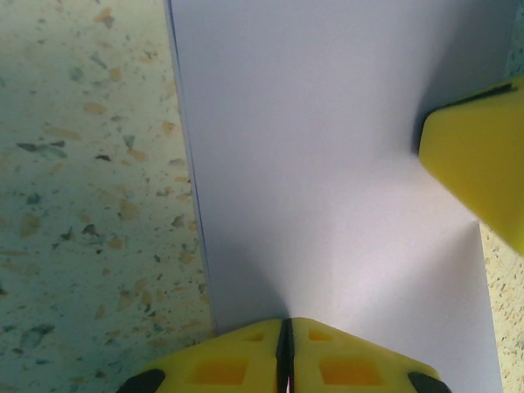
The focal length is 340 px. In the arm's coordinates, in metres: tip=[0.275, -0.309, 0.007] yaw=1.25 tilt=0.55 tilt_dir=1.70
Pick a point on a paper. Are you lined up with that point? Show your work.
Paper: pixel (329, 228)
Going straight down, the gripper lands at: (284, 334)
Offset right in the picture ≈ 0.013 m
Offset up in the picture ≈ 0.030 m
Picture right, in the arm's axes = (cos(yaw), sin(yaw)) = (cos(1.25), sin(1.25)) = (0.315, 0.949)
Picture up, in the arm's axes = (-sin(yaw), cos(yaw)) = (-0.949, 0.315)
Move = offset right · picture right + offset up · picture up = 0.013 · (0.315, 0.949) + 0.030 · (-0.949, 0.315) = (-0.024, 0.022) m
Target = tip + move = (0.275, -0.309) + (-0.024, 0.022) = (0.251, -0.287) m
Distance to move = √((-0.024)² + 0.022²) = 0.033 m
Lined up (within 0.02 m)? 0.033 ≥ 0.02, so no
